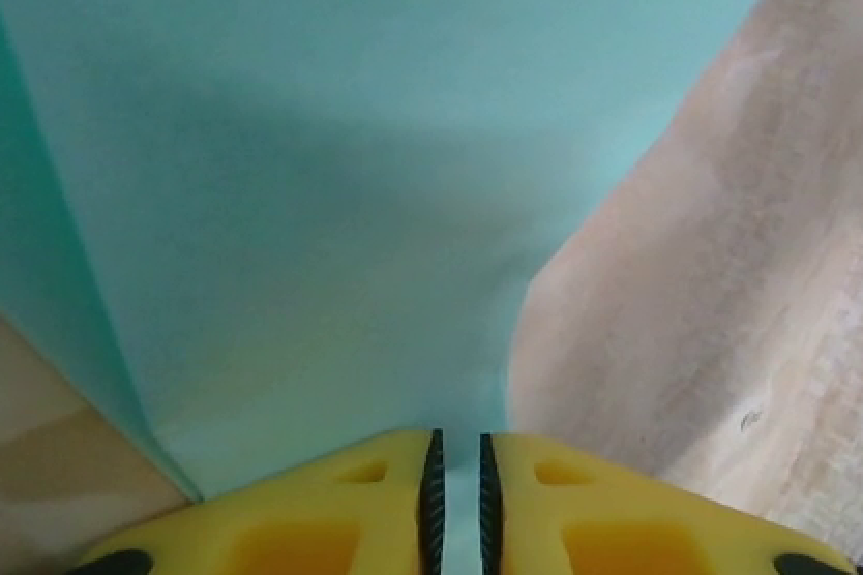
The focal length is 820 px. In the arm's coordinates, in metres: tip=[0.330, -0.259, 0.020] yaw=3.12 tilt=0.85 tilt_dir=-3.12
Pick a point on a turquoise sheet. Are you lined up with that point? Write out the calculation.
Turquoise sheet: at (253, 5)
Going straight down, the gripper lands at: (427, 447)
Offset right in the image ≈ -0.018 m
Offset up in the image ≈ 0.056 m
Image right, in the arm's axes = (cos(yaw), sin(yaw)) = (cos(3.12), sin(3.12)) = (-1.000, 0.022)
Image up, in the arm's axes = (-sin(yaw), cos(yaw)) = (-0.022, -1.000)
Move = offset right × image right + offset up × image up = -0.018 × (-1.000, 0.022) + 0.056 × (-0.022, -1.000) = (0.017, -0.056) m
Target = tip + move = (0.330, -0.259) + (0.017, -0.056) = (0.347, -0.315) m
Length of the move = √(0.017² + (-0.056)²) = 0.059 m
Lined up (within 0.02 m)? 0.059 ≥ 0.02, so no
